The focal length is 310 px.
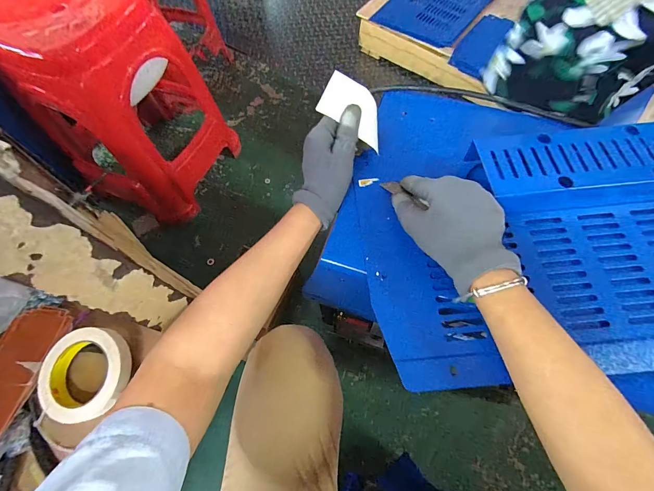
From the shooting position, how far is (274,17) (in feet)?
4.522

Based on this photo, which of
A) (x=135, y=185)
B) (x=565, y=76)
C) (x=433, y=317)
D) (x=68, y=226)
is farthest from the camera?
(x=135, y=185)

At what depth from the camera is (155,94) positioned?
1054 mm

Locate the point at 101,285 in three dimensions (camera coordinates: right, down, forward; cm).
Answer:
(-15.0, 2.6, 20.8)

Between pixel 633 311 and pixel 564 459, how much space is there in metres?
0.179

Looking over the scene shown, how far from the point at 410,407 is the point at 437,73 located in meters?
1.083

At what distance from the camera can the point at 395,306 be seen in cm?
32.9

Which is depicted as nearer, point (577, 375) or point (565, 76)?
point (577, 375)

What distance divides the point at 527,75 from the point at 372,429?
0.797 meters

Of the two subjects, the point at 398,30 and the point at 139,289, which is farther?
the point at 398,30

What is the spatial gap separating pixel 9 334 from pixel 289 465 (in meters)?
0.413

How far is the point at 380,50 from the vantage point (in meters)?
1.222

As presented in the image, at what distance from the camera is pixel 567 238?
0.347 m

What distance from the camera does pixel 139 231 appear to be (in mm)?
962

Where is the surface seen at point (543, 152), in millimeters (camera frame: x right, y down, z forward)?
(239, -102, 345)

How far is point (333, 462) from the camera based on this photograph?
420 mm

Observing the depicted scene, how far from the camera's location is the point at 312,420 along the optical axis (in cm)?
39.0

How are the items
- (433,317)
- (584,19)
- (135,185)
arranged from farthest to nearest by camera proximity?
(135,185)
(584,19)
(433,317)

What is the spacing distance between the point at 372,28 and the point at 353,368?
3.935 ft

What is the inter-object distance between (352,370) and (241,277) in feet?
1.802

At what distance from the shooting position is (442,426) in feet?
2.350

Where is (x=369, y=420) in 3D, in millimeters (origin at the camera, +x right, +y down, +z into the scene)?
(98, 402, 720)

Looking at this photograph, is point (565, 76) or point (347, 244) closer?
point (347, 244)
